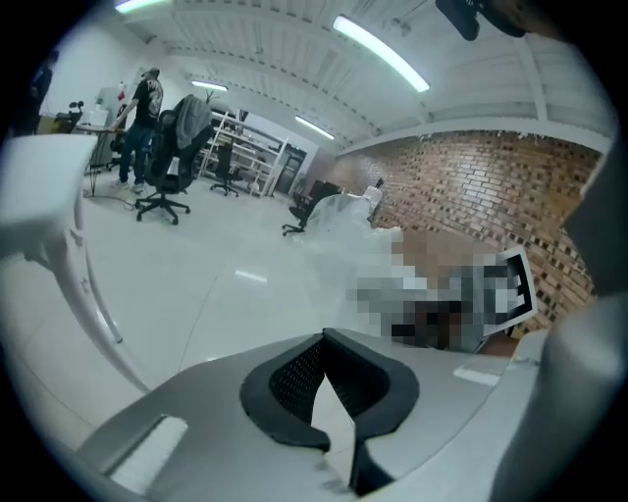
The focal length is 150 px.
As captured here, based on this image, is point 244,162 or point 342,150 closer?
point 244,162

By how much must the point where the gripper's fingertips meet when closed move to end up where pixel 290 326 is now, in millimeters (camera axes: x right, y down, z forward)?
(-182, 427, 799)

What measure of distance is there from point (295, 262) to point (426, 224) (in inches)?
58.59

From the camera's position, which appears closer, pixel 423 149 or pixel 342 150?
pixel 423 149

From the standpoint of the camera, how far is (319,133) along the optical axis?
3789 millimetres

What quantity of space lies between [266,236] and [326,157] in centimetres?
414.6

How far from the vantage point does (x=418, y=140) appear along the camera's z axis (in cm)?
155.8

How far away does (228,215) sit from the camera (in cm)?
198.1

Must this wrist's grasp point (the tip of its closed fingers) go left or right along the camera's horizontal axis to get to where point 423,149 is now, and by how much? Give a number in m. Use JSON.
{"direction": "right", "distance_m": 1.389}

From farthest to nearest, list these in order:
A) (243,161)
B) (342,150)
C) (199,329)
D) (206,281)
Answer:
(342,150) → (243,161) → (206,281) → (199,329)

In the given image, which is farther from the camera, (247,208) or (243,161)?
(243,161)

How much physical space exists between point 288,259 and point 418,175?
1888mm

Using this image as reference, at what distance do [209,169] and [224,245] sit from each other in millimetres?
3835

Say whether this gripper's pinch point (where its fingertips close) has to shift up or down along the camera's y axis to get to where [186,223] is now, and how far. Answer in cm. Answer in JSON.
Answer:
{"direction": "up", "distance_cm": 37.6}

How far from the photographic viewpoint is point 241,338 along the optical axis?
66.9cm

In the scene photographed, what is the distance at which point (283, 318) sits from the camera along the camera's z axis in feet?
3.083

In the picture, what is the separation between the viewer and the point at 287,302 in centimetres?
109.4

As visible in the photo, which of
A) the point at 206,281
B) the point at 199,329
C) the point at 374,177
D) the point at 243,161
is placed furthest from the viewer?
the point at 243,161

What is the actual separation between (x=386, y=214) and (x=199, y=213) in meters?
2.458

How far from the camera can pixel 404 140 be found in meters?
1.810

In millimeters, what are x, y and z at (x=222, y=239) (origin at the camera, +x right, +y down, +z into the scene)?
(-980, -139, 1373)

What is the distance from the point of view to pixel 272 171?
372.0 cm

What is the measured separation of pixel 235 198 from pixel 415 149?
342.9 centimetres

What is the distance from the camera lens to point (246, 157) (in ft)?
10.845

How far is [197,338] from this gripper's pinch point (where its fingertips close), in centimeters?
79.9

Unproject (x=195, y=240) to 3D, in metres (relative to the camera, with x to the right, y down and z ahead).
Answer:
(-1.109, -0.114, 1.129)

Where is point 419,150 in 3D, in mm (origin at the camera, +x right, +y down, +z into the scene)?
(1378, -1392, 1527)
